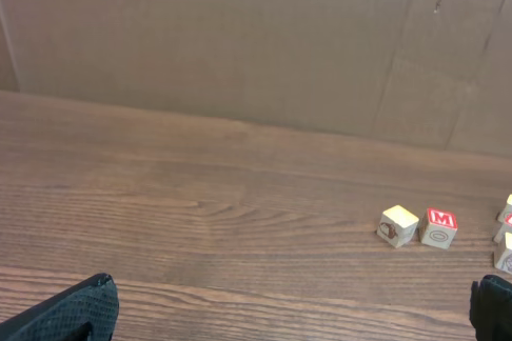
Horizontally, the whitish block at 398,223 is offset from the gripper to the right.
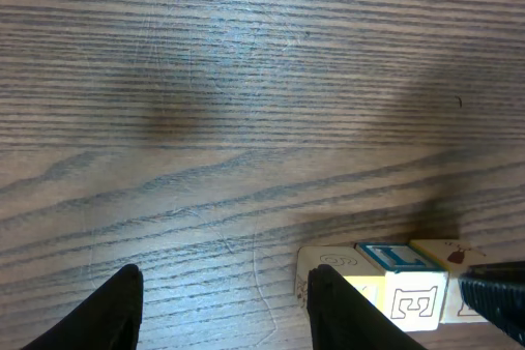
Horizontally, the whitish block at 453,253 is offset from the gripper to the right.
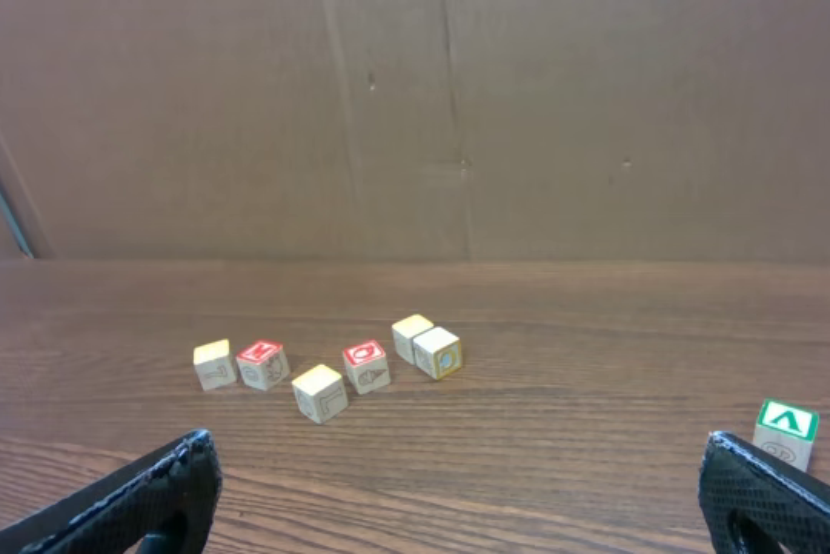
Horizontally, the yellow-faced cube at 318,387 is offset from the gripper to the left.
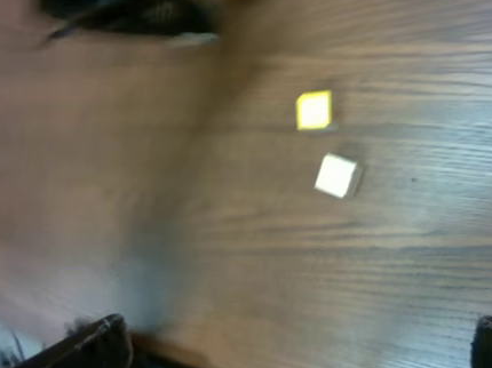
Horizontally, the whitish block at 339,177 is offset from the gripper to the right.
